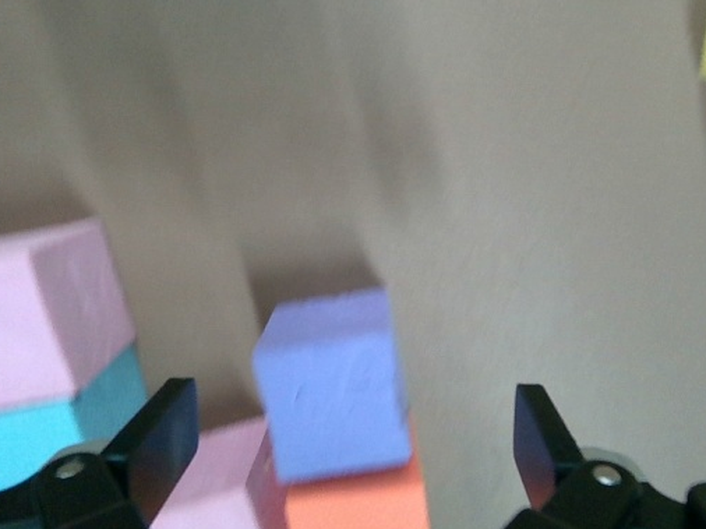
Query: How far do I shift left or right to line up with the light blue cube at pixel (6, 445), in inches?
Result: I'd say 5.8 inches to the left.
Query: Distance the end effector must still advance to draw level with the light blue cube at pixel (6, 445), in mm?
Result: 52 millimeters forward.
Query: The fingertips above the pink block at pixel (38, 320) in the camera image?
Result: No.
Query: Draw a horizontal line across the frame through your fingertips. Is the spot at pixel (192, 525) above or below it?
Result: In the frame, the spot at pixel (192, 525) is below the fingertips.
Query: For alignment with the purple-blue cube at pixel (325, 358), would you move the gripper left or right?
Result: From what I can see, left.
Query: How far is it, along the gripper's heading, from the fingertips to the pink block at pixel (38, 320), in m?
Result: Approx. 0.050 meters.
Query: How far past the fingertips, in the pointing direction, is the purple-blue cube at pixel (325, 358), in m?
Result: I'd say 0.053 meters.
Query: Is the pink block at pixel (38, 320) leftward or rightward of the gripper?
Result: It's left for the pink block at pixel (38, 320).
